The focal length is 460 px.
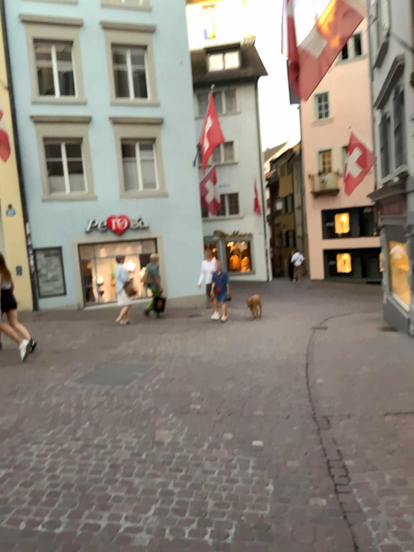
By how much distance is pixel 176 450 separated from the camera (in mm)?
3244

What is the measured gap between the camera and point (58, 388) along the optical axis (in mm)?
4738

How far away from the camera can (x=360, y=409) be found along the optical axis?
4.01m

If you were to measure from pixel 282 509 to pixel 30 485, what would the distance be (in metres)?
1.48

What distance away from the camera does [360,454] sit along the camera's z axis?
315cm

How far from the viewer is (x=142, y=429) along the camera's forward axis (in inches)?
143

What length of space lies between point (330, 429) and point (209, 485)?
50.4 inches

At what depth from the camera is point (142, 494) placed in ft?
8.76

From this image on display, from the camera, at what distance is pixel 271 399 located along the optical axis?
4.38m

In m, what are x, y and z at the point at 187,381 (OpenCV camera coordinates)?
(-0.20, 1.19, 4.94)

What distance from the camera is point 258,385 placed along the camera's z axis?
4.78m

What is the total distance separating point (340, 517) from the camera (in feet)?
8.00

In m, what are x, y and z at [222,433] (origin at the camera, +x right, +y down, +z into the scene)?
(0.12, 1.25, 3.55)

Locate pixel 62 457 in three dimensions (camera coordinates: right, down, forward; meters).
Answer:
(-0.97, 1.26, 3.12)
